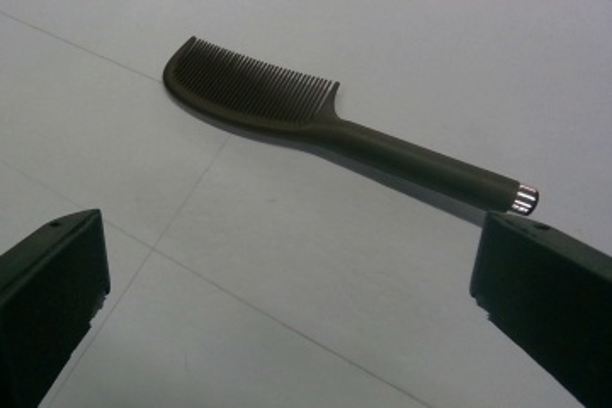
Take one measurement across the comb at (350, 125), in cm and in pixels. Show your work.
Physical span ≈ 21.6 cm
Edges: (166, 63), (532, 187)
Apparent span = √((532 - 166)² + (187 - 63)²) = 386 px
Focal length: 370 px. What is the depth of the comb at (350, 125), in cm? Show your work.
Depth = focal length × physical span / apparent span = 370 × 21.6 / 386 = 20.7 cm
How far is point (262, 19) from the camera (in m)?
0.251
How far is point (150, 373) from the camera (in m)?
0.171
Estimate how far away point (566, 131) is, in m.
0.207
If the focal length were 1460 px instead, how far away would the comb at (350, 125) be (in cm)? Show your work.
Depth = focal length × physical span / apparent span = 1460 × 21.6 / 386 = 81.7 cm
